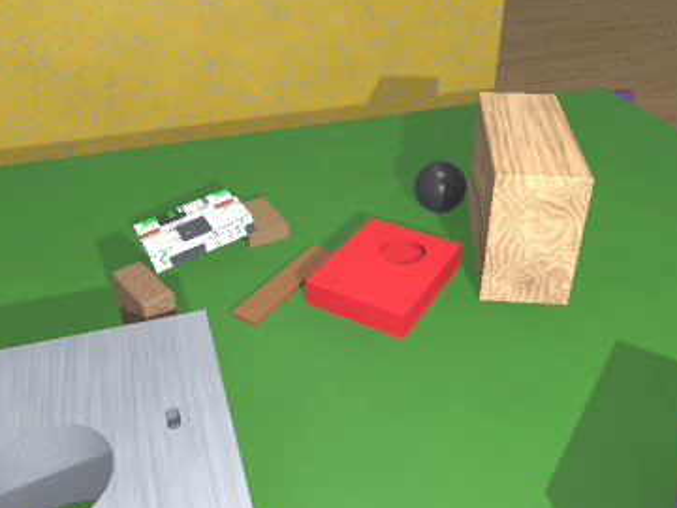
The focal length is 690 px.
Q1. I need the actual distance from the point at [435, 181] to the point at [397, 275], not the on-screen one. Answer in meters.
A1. ~0.102 m

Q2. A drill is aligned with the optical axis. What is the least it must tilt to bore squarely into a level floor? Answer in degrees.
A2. ~56 deg

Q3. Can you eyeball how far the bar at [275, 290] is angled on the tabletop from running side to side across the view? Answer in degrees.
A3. ~57 deg

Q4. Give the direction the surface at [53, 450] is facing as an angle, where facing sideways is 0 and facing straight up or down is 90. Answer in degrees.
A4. ~0 deg

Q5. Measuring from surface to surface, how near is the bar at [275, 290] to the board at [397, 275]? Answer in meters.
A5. ~0.010 m

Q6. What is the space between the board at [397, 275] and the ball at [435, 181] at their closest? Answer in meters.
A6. ~0.042 m

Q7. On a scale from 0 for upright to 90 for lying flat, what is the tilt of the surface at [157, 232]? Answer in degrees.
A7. ~81 deg

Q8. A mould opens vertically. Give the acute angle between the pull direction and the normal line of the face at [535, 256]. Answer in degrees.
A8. ~90 deg

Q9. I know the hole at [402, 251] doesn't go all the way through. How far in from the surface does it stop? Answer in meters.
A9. ~0.006 m

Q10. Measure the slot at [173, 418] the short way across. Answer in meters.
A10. ~0.006 m

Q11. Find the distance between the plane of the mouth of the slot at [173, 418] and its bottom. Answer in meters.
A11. ~0.010 m

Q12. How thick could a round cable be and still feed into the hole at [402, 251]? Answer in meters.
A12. ~0.030 m

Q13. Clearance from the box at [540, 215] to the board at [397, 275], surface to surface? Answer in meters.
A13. ~0.011 m

